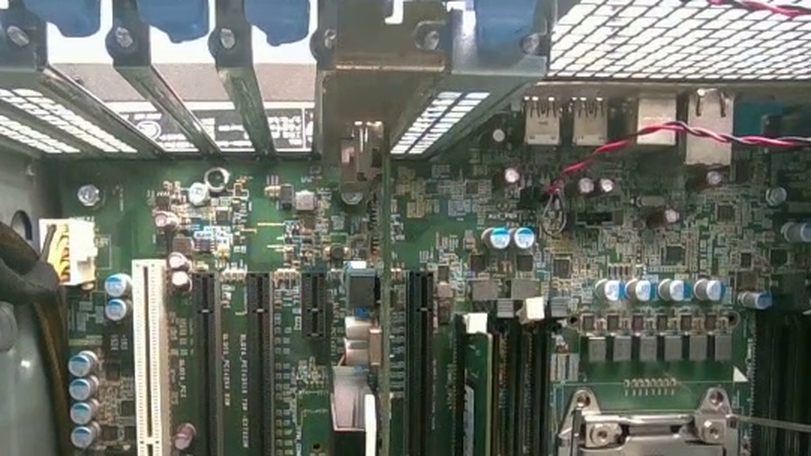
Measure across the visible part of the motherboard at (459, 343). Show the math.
Actual size ≈ 27.5 cm
Opposite edges: (70, 312), (754, 367)
Size in the image = sqrt((754 - 70)^2 + (367 - 312)^2) = 686 px
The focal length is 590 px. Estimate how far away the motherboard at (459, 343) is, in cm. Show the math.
Distance from the camera = focal length * actual size / size in the image = 590 * 27.5 / 686 = 23.7 cm
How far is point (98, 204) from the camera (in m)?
0.224
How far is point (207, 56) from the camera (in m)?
0.123
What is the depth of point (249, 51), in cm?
11.7
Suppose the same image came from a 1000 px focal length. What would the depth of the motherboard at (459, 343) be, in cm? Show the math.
Distance from the camera = focal length * actual size / size in the image = 1000 * 27.5 / 686 = 40.1 cm
